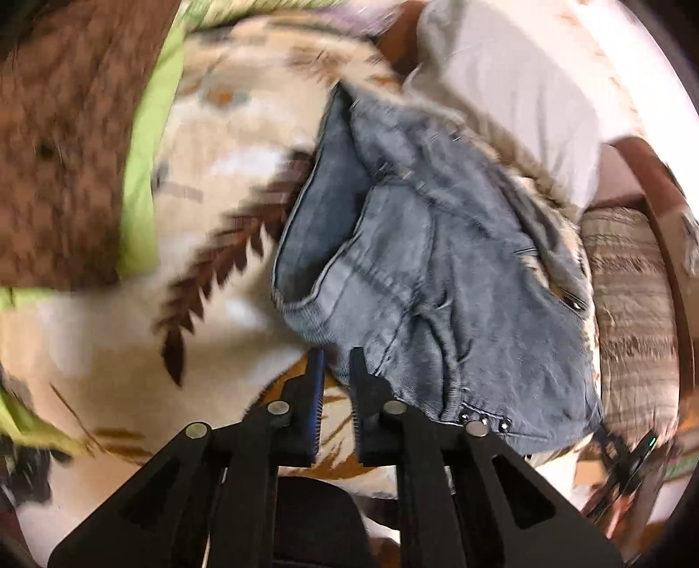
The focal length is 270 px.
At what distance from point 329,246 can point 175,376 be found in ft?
0.44

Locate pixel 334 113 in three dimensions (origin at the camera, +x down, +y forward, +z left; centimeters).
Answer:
(-19.7, 26.3, 0.2)

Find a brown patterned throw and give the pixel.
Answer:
[57,144]

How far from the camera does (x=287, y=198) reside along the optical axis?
0.20m

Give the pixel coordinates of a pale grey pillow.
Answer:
(520, 74)

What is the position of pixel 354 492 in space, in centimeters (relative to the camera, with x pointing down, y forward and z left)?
(17.0, 17.6, -1.5)

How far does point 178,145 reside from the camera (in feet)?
0.58

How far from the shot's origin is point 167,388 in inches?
5.01

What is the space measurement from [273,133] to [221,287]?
0.16 m

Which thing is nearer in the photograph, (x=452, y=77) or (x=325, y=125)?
(x=325, y=125)

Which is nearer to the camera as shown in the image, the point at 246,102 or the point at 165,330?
the point at 165,330

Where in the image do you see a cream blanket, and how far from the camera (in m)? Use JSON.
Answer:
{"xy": [245, 323], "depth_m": 0.157}

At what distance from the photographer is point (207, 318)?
14.9cm

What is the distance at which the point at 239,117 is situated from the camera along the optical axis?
0.21m

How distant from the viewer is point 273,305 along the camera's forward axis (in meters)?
0.17

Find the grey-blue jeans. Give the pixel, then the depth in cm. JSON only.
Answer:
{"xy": [437, 271], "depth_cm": 21.4}

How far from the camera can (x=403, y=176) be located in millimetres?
237

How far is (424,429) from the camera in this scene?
65 mm

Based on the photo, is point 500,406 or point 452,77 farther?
point 452,77

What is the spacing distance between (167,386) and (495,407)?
0.844 feet

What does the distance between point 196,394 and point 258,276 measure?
0.09 meters

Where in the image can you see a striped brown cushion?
[629, 315]
